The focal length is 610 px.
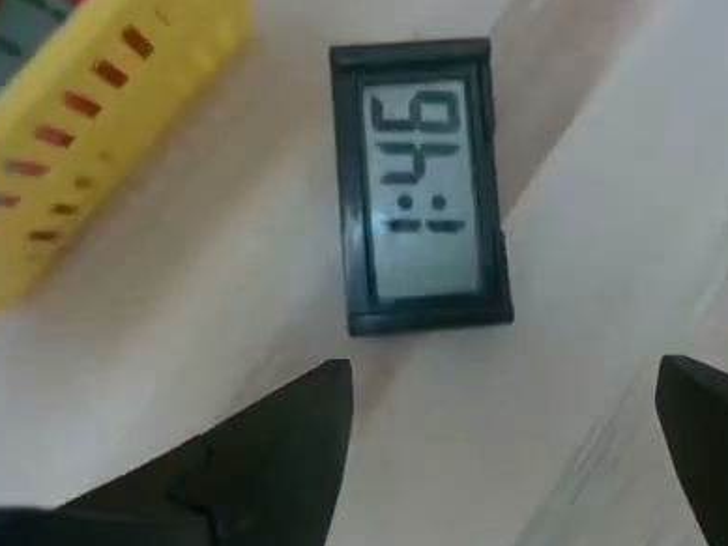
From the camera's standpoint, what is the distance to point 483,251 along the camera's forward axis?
0.128 metres

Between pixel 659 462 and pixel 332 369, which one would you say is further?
pixel 659 462

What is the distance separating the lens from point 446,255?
0.128 meters

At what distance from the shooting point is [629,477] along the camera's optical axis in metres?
0.131

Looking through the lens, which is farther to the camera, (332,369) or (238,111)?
(238,111)

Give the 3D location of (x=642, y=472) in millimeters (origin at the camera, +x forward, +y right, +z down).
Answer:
(130, 64, 46)

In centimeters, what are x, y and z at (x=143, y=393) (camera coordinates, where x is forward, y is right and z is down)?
(14.6, -4.9, 2.7)

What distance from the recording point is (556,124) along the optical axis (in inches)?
5.52

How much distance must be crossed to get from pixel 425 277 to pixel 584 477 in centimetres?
5.9

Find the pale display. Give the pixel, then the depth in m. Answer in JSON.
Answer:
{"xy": [420, 187], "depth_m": 0.130}

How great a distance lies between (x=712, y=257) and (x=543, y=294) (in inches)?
1.64

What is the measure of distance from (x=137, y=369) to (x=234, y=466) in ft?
0.286

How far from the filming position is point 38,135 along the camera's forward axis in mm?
108

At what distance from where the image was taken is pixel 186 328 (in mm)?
146

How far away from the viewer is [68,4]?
5.67 inches

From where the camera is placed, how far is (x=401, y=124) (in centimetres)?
13.2

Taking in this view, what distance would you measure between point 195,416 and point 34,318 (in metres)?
0.043

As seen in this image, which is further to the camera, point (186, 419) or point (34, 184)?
point (186, 419)
